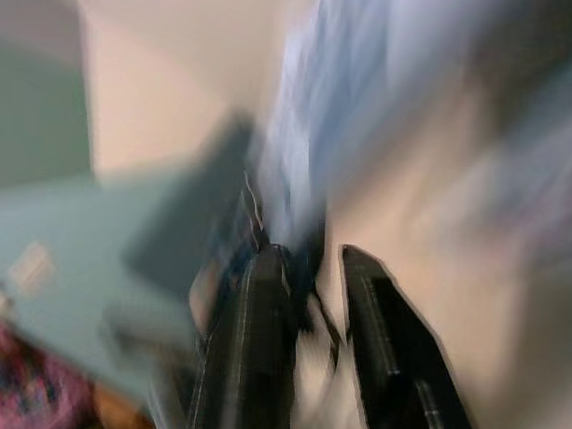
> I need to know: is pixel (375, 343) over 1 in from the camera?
yes
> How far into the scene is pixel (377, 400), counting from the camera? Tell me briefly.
Approximately 2.9 in.
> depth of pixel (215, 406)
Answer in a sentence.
I'd estimate 2.5 in.
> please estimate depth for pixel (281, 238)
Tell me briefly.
3.9 in.
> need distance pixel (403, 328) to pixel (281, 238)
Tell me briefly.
Estimated: 1.5 in.
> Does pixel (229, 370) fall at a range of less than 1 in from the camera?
no
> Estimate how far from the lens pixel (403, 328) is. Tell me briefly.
Roughly 3.0 in from the viewpoint.
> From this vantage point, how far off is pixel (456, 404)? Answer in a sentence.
Pixel (456, 404) sits about 2.5 in away.
